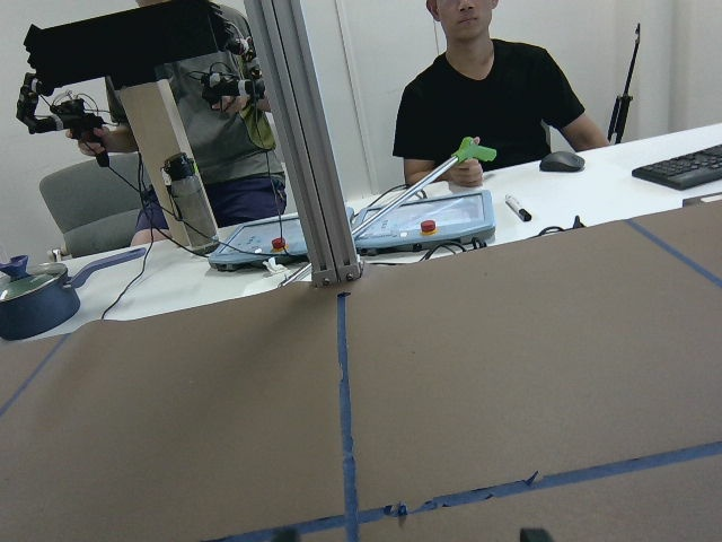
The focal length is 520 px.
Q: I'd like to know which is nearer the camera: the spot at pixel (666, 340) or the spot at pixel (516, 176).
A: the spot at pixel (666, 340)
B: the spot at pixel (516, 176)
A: A
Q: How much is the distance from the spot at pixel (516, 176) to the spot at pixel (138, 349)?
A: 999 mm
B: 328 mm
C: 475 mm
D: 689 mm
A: A
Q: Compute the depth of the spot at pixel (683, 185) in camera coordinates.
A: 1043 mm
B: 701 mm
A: A
